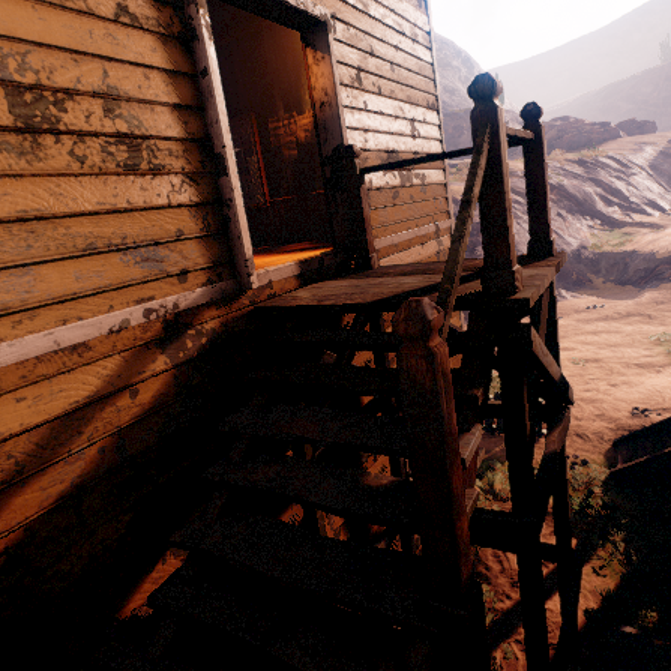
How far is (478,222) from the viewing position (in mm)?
24248

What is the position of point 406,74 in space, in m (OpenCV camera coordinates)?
(0.93, -3.44, 6.04)

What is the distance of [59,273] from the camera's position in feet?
8.30

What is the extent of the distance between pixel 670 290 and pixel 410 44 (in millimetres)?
17234

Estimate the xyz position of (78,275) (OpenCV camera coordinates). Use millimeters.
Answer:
(-1372, -331, 2610)

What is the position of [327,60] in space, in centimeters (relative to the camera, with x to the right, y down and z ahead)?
(-7, -262, 440)

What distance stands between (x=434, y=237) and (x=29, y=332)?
549cm

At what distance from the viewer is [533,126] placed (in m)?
3.49

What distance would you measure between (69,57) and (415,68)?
4983 mm

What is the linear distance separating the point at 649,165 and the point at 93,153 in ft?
141

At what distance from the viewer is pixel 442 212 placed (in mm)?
7108

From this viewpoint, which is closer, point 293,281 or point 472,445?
point 472,445

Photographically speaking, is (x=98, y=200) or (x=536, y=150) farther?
(x=536, y=150)

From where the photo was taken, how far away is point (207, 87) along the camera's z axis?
126 inches

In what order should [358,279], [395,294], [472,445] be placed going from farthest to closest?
[358,279]
[395,294]
[472,445]

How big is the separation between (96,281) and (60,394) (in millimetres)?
621

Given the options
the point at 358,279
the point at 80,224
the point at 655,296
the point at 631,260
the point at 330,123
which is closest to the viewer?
the point at 80,224

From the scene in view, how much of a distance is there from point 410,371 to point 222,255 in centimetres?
217

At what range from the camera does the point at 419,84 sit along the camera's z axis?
6.39 metres

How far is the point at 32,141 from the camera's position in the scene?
240 centimetres

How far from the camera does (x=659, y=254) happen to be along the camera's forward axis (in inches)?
830

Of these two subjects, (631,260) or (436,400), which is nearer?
(436,400)

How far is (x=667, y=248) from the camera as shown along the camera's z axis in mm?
21159
